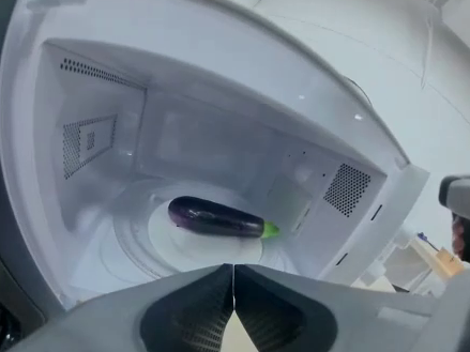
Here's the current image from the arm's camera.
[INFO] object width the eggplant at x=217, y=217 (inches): 1.6
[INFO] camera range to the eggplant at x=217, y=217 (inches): 7.9
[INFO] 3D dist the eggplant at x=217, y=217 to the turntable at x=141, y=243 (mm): 97
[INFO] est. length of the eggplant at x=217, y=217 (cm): 14.8
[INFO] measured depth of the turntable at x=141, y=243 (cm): 16.8
